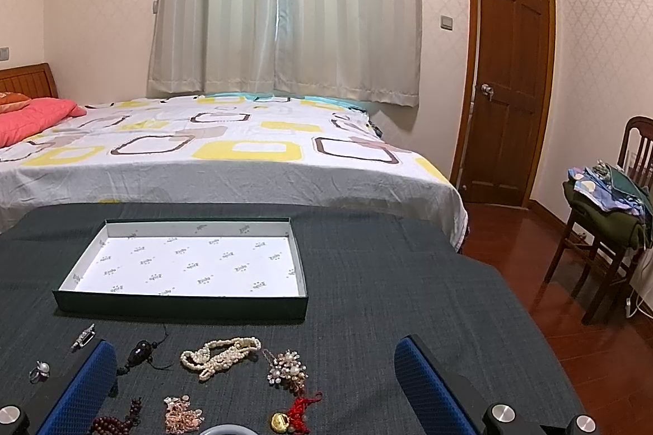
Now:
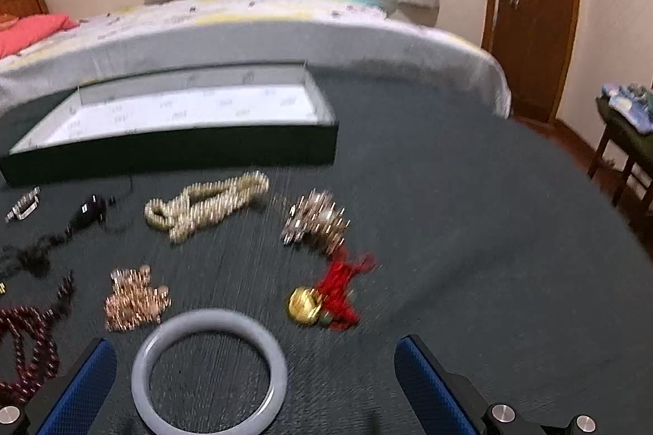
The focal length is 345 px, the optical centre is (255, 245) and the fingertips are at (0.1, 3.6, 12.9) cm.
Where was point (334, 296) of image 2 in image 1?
[296, 417]
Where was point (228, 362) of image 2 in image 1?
out of view
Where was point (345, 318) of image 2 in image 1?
[302, 429]
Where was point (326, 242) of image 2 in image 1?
[294, 384]
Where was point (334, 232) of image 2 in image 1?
[299, 379]
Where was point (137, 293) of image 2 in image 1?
[184, 413]
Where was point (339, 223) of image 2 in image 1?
[302, 374]
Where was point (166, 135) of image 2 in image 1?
[187, 300]
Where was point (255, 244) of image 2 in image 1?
[252, 384]
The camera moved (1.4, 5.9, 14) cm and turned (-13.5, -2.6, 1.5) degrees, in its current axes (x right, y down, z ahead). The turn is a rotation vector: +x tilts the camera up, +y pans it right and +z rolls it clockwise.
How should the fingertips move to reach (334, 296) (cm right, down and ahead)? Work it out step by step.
Same point in image 1: (296, 417)
Lens distortion: too large to triangulate
Estimated depth ≈ 16.4 cm
Right of the camera = (x − centre x) × depth / focal length = (334 − 255) × 16.4 / 345 = 3.8 cm
Down from the camera = (y − centre y) × depth / focal length = (296 − 245) × 16.4 / 345 = 2.4 cm
From the fingertips = (right, down, depth) − fingertips = (3.8, 2.4, 16.4) − (0.1, 3.6, 12.9) = (3.7, -1.2, 3.5) cm
Is that point where the fingertips would close? no
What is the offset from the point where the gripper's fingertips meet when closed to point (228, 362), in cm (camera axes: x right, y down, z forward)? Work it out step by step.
Same point in image 1: out of view, so can't triangulate
Estimated depth ≈ 15.2 cm
Right of the camera ≈ -1.2 cm
Down from the camera ≈ 5.4 cm
From the fingertips = (right, down, depth) − fingertips = (-1.2, 5.4, 15.2) − (0.1, 3.6, 12.9) = (-1.3, 1.8, 2.3) cm
Is that point where the fingertips would close? no
